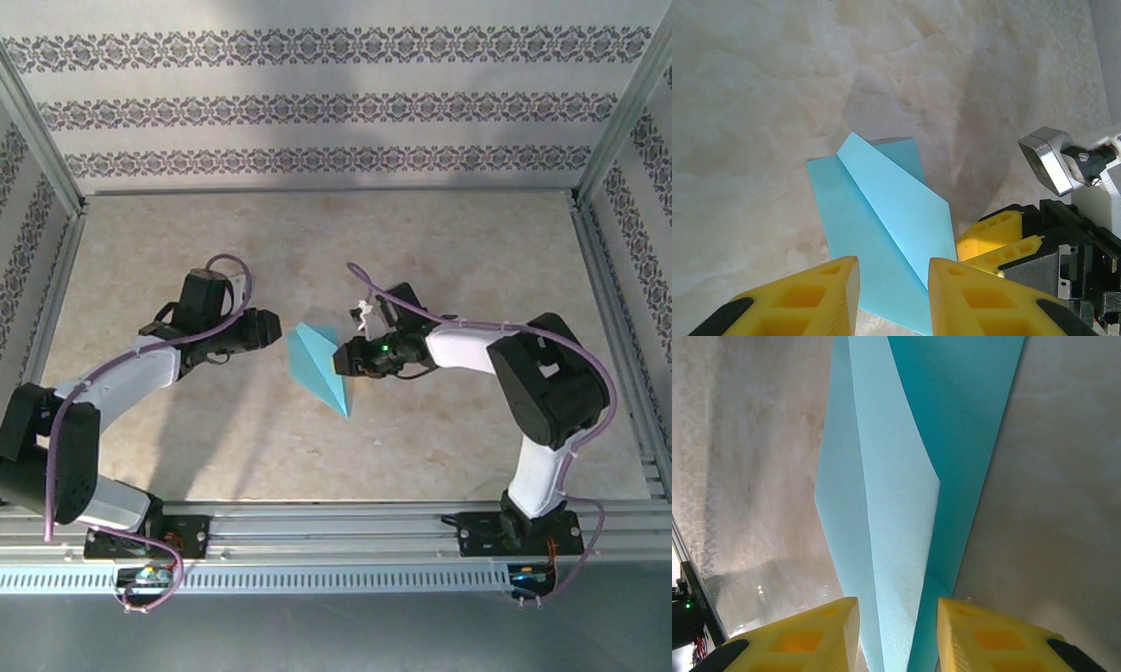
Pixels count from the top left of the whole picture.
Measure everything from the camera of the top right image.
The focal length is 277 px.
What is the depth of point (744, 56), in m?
0.169
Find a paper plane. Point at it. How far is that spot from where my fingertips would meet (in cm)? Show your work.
Where the fingertips would meet: at (894, 270), depth ≈ 9.4 cm
Paper plane: at (882, 210), depth ≈ 20.1 cm
Ahead = object depth - fingertip depth = 20.1 - 9.4 = 10.7 cm
Right of the fingertips ≈ -0.8 cm
Down from the fingertips ≈ -0.5 cm
Straight-line distance = √(ahead² + right² + down²) = √(10.7² + (-0.8)² + (-0.5)²) = 10.7 cm
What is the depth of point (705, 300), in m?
0.144
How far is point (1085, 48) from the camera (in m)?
0.521
